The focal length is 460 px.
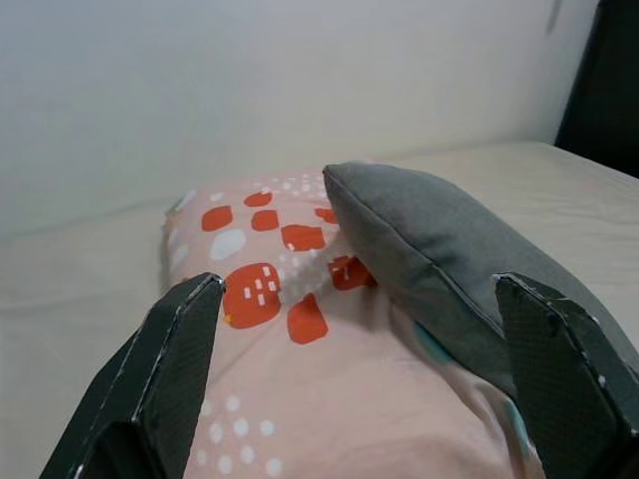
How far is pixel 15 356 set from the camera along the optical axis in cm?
62.3

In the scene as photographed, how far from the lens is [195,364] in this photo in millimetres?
91

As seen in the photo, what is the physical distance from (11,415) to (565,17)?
143.9 centimetres

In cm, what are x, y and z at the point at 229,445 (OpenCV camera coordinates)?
(-7.1, 16.3, 35.6)

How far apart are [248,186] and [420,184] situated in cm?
35.2

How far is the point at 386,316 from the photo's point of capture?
0.444m

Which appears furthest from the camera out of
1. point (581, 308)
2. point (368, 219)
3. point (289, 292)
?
point (289, 292)

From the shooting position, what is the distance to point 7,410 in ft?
1.823

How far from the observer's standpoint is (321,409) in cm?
37.4

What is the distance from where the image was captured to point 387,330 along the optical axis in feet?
1.422

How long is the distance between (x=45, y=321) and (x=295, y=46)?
66.4 cm

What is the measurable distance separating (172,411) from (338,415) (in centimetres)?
31.7

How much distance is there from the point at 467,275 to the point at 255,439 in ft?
0.699

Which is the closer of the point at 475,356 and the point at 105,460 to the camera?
the point at 105,460

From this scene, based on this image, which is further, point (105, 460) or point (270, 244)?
point (270, 244)

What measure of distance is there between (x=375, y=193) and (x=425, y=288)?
9.0cm

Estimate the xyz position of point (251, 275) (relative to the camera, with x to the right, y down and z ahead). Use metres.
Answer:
(-0.075, 0.040, 0.495)

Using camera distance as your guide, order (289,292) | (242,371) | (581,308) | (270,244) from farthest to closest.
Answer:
(270,244)
(289,292)
(242,371)
(581,308)

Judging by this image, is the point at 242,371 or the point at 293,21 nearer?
the point at 242,371

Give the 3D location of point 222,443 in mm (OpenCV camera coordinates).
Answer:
(-77, 162, 358)

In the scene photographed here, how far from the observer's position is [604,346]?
0.251 ft

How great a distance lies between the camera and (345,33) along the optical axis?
929 millimetres

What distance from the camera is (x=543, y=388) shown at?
86mm
